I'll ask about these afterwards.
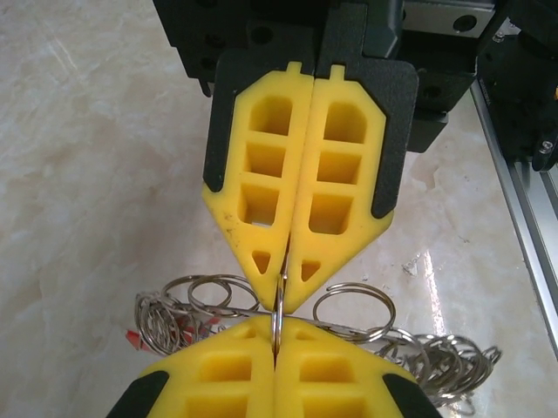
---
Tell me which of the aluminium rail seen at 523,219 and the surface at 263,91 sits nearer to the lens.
Closer: the surface at 263,91
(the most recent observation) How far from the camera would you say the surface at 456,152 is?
It's roughly 0.364 m from the lens.
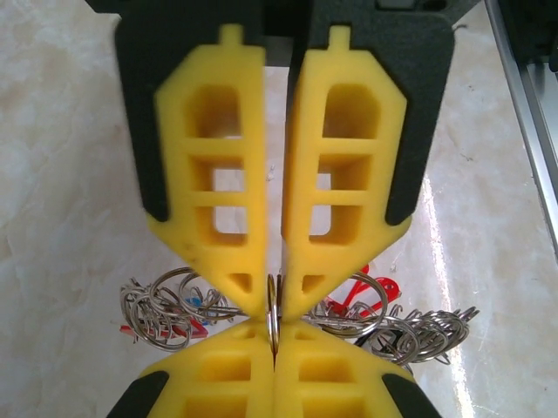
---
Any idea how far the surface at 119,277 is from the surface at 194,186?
It comes to 0.242 m.
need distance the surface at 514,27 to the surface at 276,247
Looks like 0.301 m.
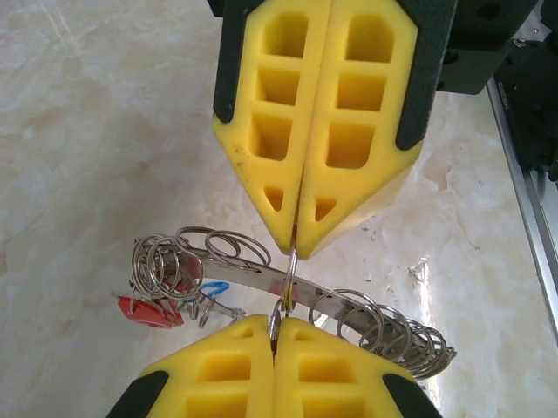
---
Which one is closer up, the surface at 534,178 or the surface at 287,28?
The closer one is the surface at 287,28.
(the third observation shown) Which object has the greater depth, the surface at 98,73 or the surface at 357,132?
The surface at 98,73 is deeper.
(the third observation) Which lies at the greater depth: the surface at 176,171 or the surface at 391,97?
The surface at 176,171 is deeper.
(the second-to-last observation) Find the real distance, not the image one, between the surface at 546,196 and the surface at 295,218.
Roughly 0.291 m.
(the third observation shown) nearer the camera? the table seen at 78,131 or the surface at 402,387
It looks like the surface at 402,387 is nearer.
